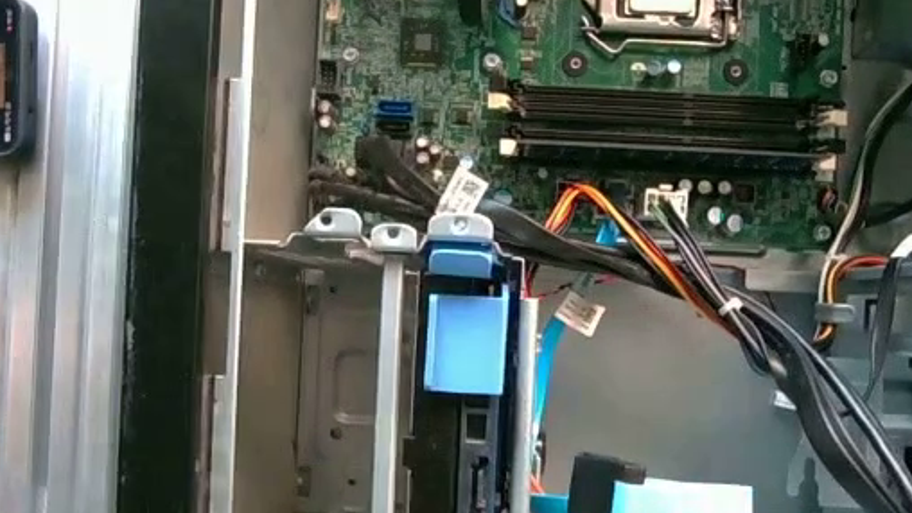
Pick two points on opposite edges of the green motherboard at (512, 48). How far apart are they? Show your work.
True size ~ 24.2 cm
Edge pixels: (321, 42), (840, 60)
Apparent size = sqrt((840 - 321)**2 + (60 - 42)**2) = 519 px
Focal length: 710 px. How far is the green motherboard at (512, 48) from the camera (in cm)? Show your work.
Distance = focal length * true size / apparent size = 710 * 24.2 / 519 = 33.1 cm
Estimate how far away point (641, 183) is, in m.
0.327
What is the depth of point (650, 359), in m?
0.350
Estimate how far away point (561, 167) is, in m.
0.328
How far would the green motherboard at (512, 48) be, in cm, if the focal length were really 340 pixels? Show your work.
Distance = focal length * true size / apparent size = 340 * 24.2 / 519 = 15.9 cm
